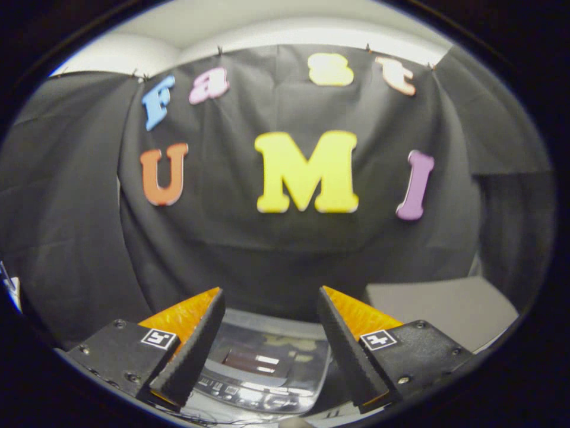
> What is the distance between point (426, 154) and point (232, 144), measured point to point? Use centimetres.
~73.2 centimetres
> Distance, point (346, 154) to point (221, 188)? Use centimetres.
~45.4 centimetres
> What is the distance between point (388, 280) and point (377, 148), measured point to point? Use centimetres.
~56.8 centimetres
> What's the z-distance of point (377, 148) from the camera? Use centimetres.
~58.6 centimetres
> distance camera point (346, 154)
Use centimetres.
~59.3 centimetres
